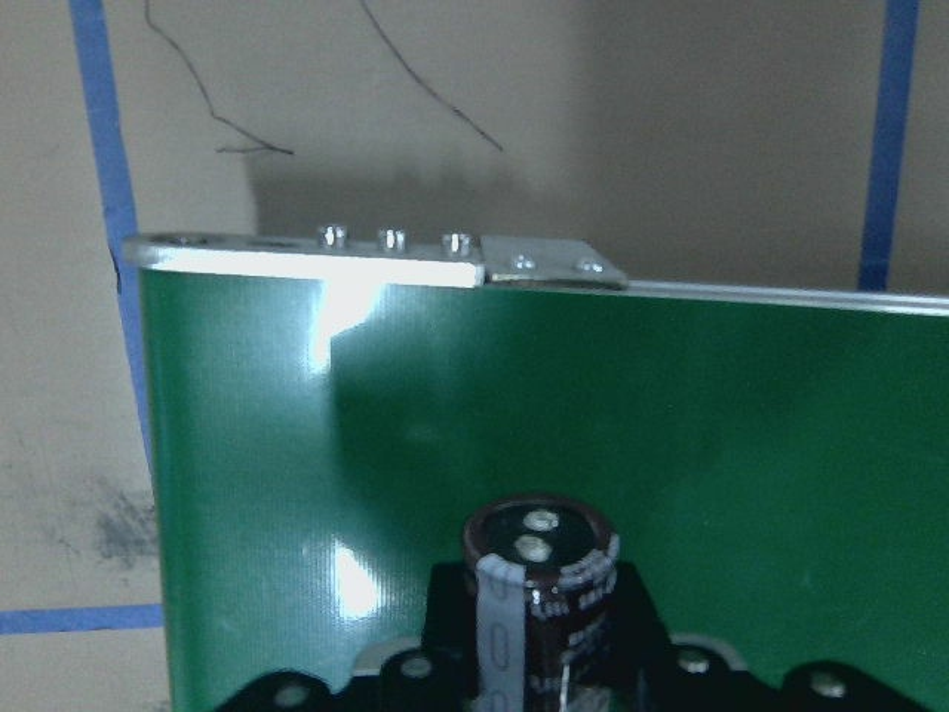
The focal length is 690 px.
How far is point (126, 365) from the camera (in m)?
0.23
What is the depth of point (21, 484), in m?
0.24
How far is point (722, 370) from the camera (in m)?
0.16
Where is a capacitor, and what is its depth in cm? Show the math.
Location: (541, 552)
Edge pixels: (476, 602), (608, 602)
Span in the image = 608 - 476 = 132 px
Real span ~ 2.6 cm
Depth = focal length * real span / span in the image = 690 * 2.6 / 132 = 13.6 cm
